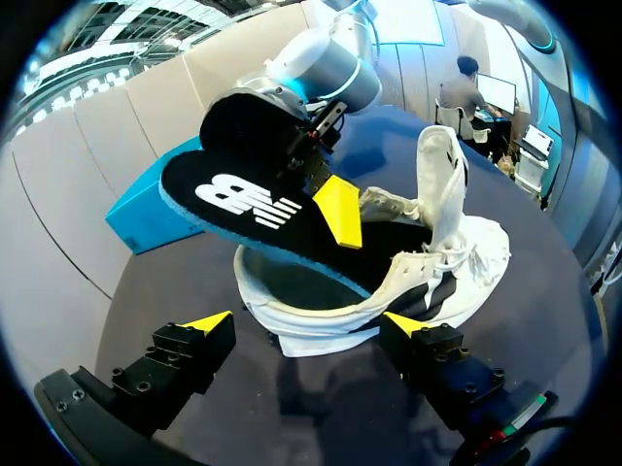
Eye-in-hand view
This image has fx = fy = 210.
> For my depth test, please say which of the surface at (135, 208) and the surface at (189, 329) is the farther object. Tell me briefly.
The surface at (135, 208).
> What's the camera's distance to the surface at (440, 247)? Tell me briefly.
Approximately 0.122 m.
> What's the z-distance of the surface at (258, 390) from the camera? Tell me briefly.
Roughly 0.164 m.
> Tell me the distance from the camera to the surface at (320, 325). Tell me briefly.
The surface at (320, 325) sits about 0.135 m away.
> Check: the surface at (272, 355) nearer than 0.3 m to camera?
yes
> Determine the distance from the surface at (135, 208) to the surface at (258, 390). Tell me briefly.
0.402 m
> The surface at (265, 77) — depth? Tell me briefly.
The surface at (265, 77) sits about 0.210 m away.
